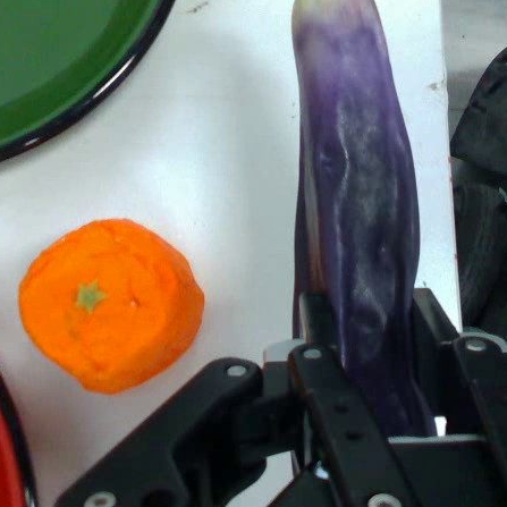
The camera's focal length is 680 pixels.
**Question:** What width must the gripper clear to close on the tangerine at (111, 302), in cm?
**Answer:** about 6.1 centimeters

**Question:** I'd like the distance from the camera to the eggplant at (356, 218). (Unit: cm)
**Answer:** about 18.4 centimeters

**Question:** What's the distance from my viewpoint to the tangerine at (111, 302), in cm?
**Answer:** about 22.3 centimeters

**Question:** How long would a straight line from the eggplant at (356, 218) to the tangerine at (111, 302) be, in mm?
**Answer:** about 87 millimeters

